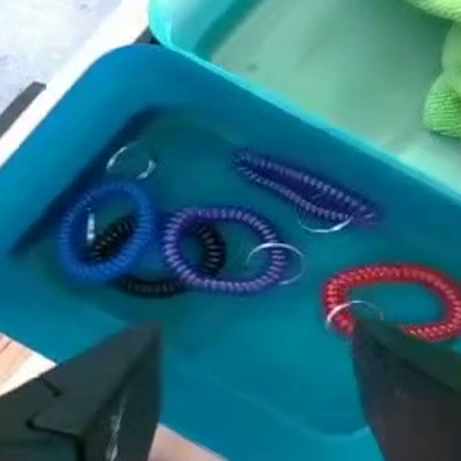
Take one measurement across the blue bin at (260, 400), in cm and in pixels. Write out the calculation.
Real size ≈ 12.5 cm
Opposite edges: (184, 434), (352, 143)
Apparent size = √((352 − 184)² + (434 − 143)²) = 336 px
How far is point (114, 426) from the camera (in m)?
0.07
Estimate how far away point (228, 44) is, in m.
0.23
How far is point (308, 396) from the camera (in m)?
0.23
